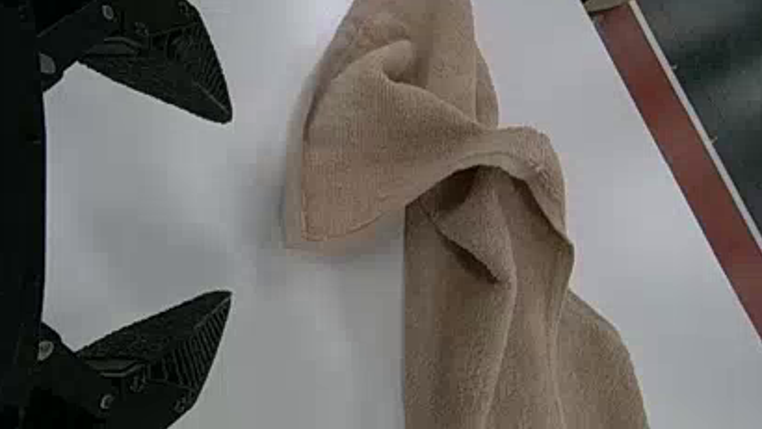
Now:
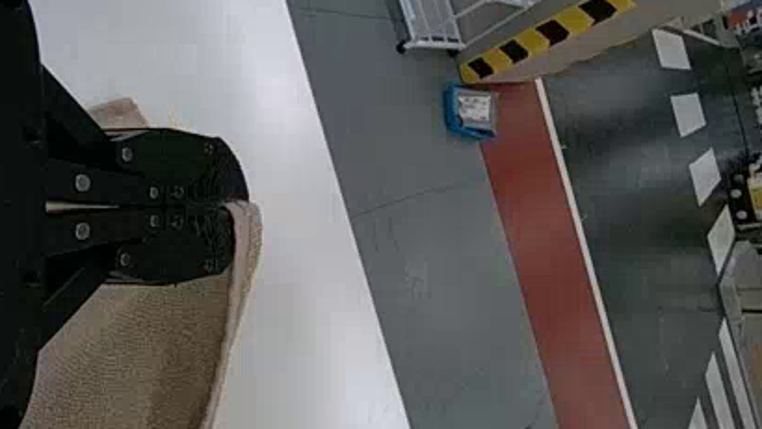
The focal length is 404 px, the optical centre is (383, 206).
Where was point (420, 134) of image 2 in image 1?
hidden
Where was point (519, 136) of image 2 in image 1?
[628, 62]
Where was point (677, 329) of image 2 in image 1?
out of view
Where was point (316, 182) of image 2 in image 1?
[580, 22]
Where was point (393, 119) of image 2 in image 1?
hidden
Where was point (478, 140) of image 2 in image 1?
hidden
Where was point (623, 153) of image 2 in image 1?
[748, 62]
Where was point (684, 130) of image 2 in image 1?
out of view
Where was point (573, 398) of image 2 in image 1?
hidden
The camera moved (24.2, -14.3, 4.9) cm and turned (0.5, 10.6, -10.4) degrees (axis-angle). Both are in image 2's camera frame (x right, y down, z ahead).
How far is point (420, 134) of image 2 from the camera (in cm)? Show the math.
In image 1: hidden, so can't triangulate
Depth ≈ 181.9 cm
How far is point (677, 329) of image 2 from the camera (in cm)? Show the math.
In image 1: out of view, so can't triangulate
Depth ≈ 369.3 cm
